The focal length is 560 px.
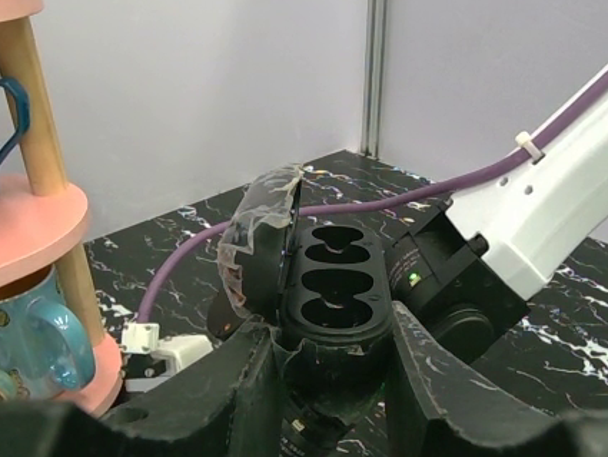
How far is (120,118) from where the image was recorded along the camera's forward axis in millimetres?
778

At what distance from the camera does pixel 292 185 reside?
0.122 metres

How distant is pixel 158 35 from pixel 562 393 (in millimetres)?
665

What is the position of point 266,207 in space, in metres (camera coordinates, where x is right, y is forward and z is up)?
(-0.007, 0.112, 0.004)

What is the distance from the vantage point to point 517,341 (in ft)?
1.966

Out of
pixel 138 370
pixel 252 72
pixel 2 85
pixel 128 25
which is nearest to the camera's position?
pixel 138 370

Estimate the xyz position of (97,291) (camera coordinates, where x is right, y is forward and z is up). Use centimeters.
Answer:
(-25.2, 69.9, -7.8)

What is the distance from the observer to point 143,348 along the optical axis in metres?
0.347

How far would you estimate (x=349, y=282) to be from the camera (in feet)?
0.430

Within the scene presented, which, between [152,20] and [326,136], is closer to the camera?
[152,20]

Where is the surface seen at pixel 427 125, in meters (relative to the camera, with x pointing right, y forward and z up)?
(0.231, 1.036, 0.193)

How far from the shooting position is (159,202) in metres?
0.871

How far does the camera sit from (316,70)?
99.6cm

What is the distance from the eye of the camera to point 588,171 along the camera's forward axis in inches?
10.84

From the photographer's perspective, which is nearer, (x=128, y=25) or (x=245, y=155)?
(x=128, y=25)

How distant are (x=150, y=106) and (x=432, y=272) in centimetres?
60.9

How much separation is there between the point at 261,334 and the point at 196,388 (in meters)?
0.029

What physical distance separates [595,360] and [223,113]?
0.631m

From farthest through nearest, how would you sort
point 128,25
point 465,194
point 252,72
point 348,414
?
point 252,72 > point 128,25 > point 465,194 > point 348,414

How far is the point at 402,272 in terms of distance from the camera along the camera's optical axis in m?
0.318

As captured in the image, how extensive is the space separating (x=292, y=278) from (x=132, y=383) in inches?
10.40

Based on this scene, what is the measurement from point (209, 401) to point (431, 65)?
989mm

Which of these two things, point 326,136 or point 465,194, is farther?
point 326,136
